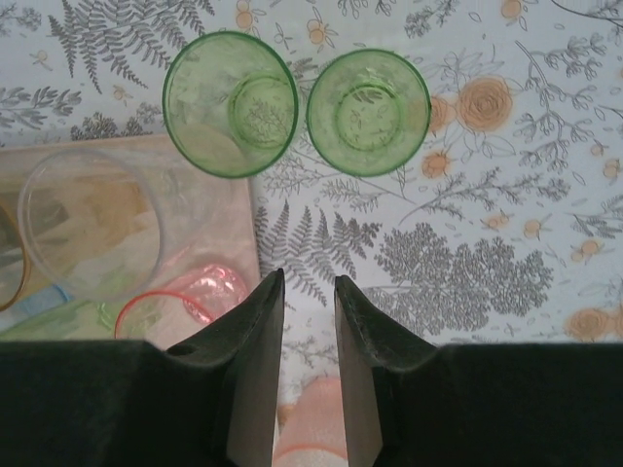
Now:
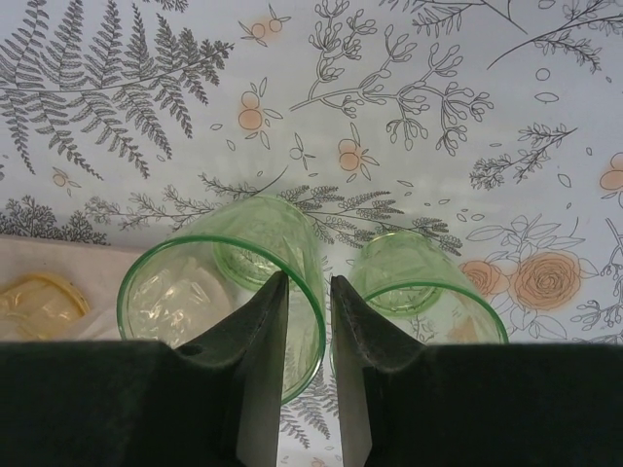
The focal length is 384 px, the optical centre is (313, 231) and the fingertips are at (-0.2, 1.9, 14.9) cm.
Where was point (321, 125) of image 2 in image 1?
[293, 12]
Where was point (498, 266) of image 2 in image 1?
[444, 98]
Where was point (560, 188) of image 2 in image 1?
[473, 24]
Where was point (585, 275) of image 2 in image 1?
[513, 92]
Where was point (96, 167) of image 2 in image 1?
[143, 79]
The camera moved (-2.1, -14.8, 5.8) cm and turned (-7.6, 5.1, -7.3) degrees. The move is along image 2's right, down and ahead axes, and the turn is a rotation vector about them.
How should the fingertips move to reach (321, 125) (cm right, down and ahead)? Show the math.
Same point in image 1: (293, 12)
Lens distortion: small
Corrected for the turn = (293, 12) rotated by (7.6, -5.1, 7.3) degrees = (289, -66)
Parallax in y = -66 - 125 = -191 px
Pixels from centre = -66 - 231 = -297 px
Depth = (focal length × move down - pixels from centre × move ahead) / parallax = (384 × (-14.8) - (-297) × 5.8) / (-191) = (-5683.2 - (-1722.6)) / (-191) = -3960.6 / (-191) = 20.7 cm
Right of the camera = (x - centre x) × depth / focal length = (321 - 313) × 20.7 / 384 = 0.4 cm
Down from the camera = (y - centre y) × depth / focal length = (125 - 231) × 20.7 / 384 = -5.7 cm
From the fingertips = (right, down, depth) - fingertips = (0.4, -5.7, 20.7) - (-0.2, 1.9, 14.9) = (0.6, -7.6, 5.8) cm
Between the fingers? no
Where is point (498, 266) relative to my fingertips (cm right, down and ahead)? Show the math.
Same point in image 1: (444, 98)
Lens distortion: small
Corrected for the turn = (444, 98) rotated by (7.6, -5.1, 7.3) degrees = (432, 59)
Parallax in y = 59 - 266 = -207 px
Pixels from centre = 59 - 231 = -172 px
Depth = (focal length × move down - pixels from centre × move ahead) / parallax = (384 × (-14.8) - (-172) × 5.8) / (-207) = (-5683.2 - (-997.6)) / (-207) = -4685.6 / (-207) = 22.6 cm
Right of the camera = (x - centre x) × depth / focal length = (498 - 313) × 22.6 / 384 = 10.9 cm
Down from the camera = (y - centre y) × depth / focal length = (266 - 231) × 22.6 / 384 = 2.1 cm
From the fingertips = (right, down, depth) - fingertips = (10.9, 2.1, 22.6) - (-0.2, 1.9, 14.9) = (11.1, 0.2, 7.7) cm
Between the fingers? no
